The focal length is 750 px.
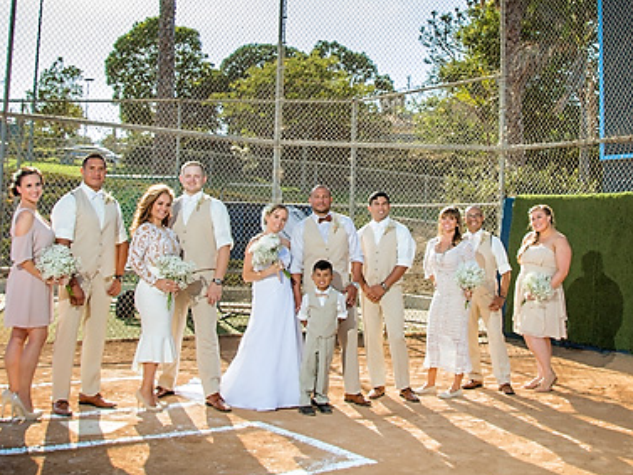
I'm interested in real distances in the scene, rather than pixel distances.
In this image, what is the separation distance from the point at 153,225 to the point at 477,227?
323 cm

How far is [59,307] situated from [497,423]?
374 cm

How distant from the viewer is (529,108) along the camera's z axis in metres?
16.4

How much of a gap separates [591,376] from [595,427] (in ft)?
7.34

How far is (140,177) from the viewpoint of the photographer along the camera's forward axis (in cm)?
1157

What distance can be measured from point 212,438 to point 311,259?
1965mm

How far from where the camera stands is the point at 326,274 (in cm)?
680

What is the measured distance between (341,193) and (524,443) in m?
7.18

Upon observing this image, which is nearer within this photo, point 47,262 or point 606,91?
point 47,262

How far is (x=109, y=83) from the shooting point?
435 inches

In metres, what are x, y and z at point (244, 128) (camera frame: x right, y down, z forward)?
(-1.22, -1.97, 13.85)

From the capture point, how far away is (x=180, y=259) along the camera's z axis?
6778 millimetres

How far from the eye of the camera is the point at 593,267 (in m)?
9.61

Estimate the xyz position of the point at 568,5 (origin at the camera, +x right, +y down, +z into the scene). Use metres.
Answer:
(7.94, -7.35, 22.50)

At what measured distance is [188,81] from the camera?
42.2 feet

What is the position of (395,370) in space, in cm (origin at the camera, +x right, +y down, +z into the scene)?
(80, 130, 753)

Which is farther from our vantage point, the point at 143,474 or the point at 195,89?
the point at 195,89

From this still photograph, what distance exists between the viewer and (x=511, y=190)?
1108 cm

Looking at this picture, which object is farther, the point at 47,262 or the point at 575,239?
the point at 575,239

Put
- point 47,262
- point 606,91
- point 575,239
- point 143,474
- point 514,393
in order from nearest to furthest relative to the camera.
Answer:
point 143,474
point 47,262
point 514,393
point 575,239
point 606,91

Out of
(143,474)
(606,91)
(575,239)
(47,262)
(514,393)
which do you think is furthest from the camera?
(606,91)

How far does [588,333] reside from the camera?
9692 millimetres

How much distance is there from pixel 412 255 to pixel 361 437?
2177mm
